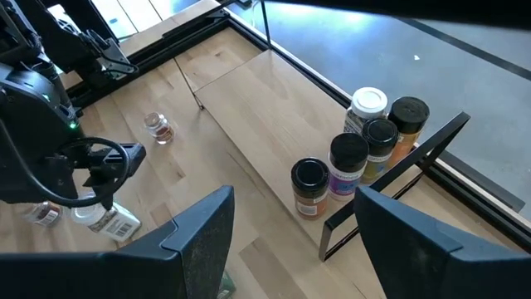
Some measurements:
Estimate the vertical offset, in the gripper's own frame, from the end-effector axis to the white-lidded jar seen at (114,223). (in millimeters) In the gripper's frame, the vertical correction needed to align with the white-lidded jar seen at (114,223) is 197 mm down.
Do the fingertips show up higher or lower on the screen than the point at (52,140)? The fingertips are lower in the shot.
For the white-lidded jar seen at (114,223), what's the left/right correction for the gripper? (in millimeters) My estimate is 254 mm left.
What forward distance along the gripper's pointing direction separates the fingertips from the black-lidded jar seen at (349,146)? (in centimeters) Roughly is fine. 20 cm more.
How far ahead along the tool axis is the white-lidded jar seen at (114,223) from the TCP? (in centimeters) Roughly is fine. 25 cm in the pointing direction.
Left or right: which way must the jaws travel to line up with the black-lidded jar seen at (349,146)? Easy: right.
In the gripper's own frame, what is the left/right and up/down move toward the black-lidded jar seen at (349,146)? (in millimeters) It's 82 mm right and 51 mm down in the gripper's frame.
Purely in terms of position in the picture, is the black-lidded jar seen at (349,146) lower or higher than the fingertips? The black-lidded jar seen at (349,146) is higher in the picture.
